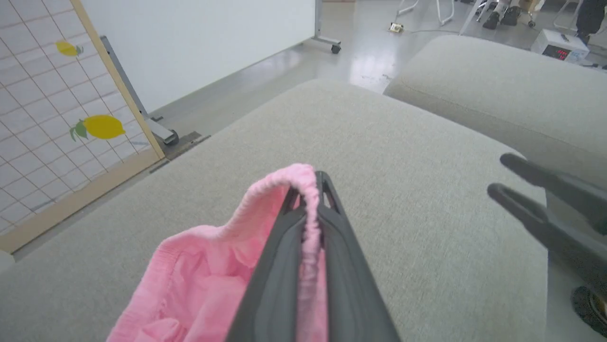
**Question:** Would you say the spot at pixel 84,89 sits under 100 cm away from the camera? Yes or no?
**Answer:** yes

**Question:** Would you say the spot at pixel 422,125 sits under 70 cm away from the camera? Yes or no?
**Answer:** yes

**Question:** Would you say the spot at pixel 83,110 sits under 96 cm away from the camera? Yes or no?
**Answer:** yes

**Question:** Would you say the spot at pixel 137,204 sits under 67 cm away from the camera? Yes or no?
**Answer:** yes

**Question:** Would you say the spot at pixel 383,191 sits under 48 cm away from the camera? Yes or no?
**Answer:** yes

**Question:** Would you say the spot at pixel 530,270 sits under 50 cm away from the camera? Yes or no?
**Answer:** yes

